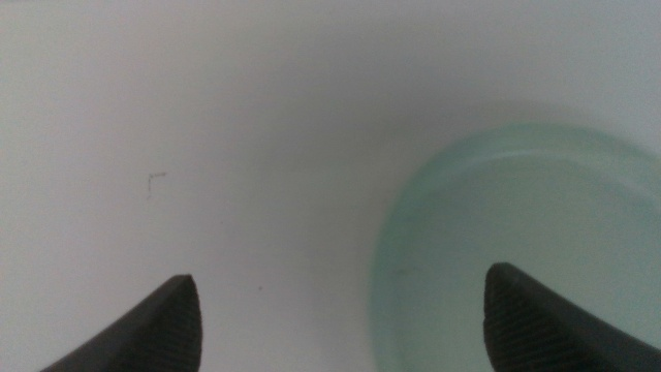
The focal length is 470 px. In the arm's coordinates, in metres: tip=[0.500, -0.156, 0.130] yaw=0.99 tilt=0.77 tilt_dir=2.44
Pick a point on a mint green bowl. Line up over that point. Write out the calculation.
Mint green bowl: at (516, 233)
Going straight down, the gripper lands at: (325, 331)
Offset right in the image ≈ 0.092 m
Offset up in the image ≈ 0.041 m
Image right, in the arm's axes = (cos(yaw), sin(yaw)) = (cos(0.99), sin(0.99)) = (0.549, 0.836)
Image up, in the arm's axes = (-sin(yaw), cos(yaw)) = (-0.836, 0.549)
Move = offset right × image right + offset up × image up = 0.092 × (0.549, 0.836) + 0.041 × (-0.836, 0.549) = (0.016, 0.099) m
New position = tip + move = (0.500, -0.156) + (0.016, 0.099) = (0.516, -0.057) m
Length of the move = √(0.016² + 0.099²) = 0.100 m
Lined up before the move (within 0.02 m)? 0.100 ≥ 0.02, so no
